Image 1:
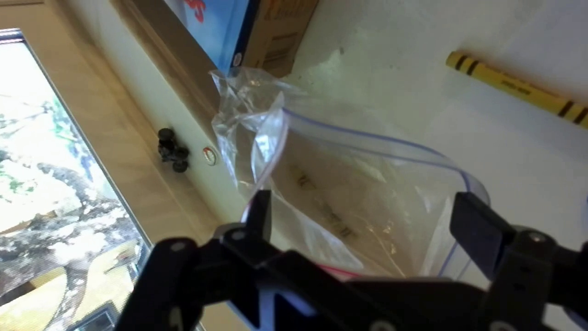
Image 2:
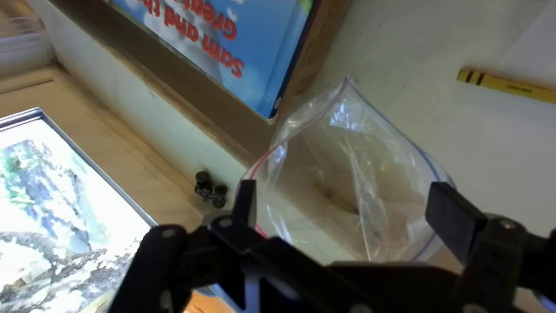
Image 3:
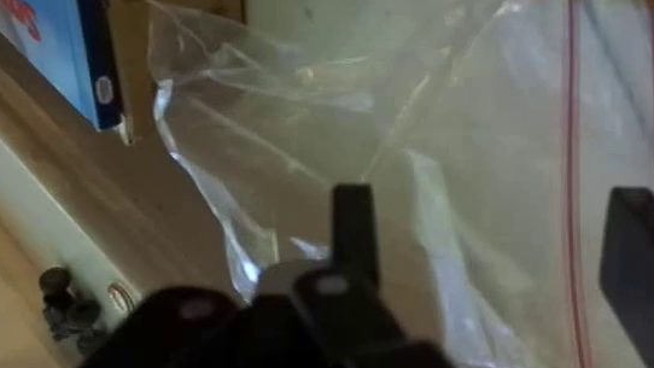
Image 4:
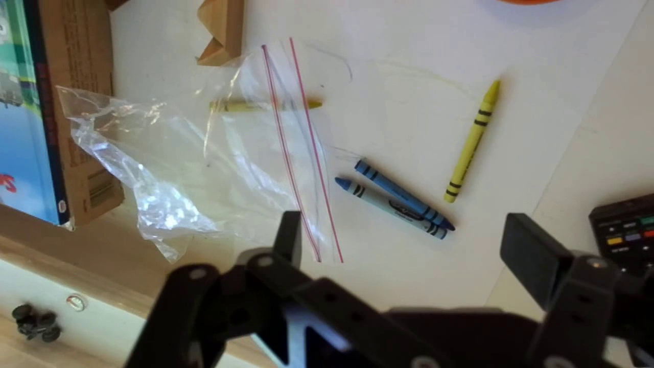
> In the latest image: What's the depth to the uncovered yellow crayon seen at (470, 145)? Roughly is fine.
0.24 metres from the camera.
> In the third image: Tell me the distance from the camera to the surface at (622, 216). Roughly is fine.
Estimated at 0.16 metres.
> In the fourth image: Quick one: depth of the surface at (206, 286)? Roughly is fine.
0.10 metres.
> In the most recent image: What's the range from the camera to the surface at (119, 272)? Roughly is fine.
The surface at (119, 272) sits about 0.34 metres away.
